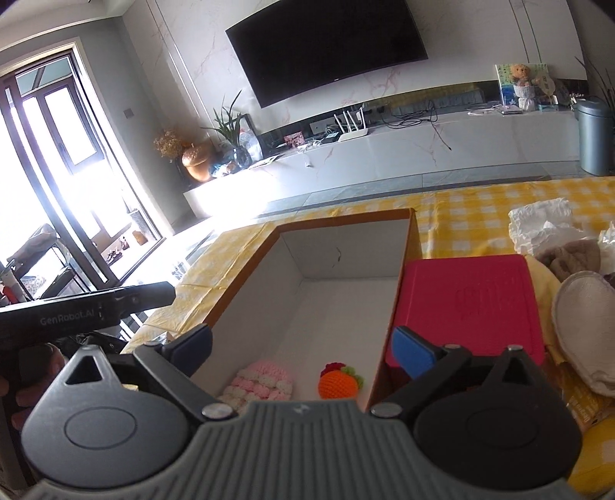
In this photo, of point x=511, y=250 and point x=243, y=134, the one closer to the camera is point x=511, y=250.
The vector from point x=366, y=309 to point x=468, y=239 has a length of 0.21 m.
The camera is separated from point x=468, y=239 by 0.41 m.
